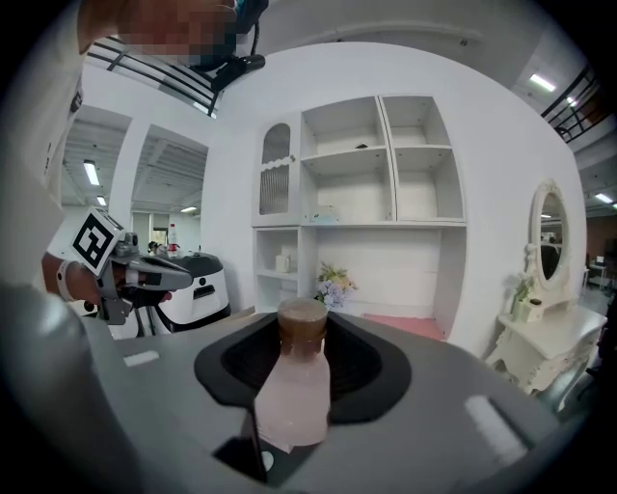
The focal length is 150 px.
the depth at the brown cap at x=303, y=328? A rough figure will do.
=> About 0.09 m
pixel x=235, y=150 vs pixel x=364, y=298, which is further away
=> Pixel x=235, y=150
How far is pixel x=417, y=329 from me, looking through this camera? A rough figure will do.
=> About 0.54 m
